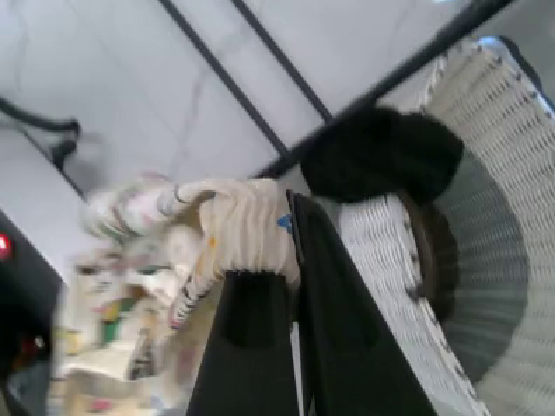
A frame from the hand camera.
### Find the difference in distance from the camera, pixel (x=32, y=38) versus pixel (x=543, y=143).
0.174 metres.

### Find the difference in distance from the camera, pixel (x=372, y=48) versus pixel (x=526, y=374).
0.487 metres.

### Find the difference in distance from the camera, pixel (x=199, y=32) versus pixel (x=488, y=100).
0.282 metres.

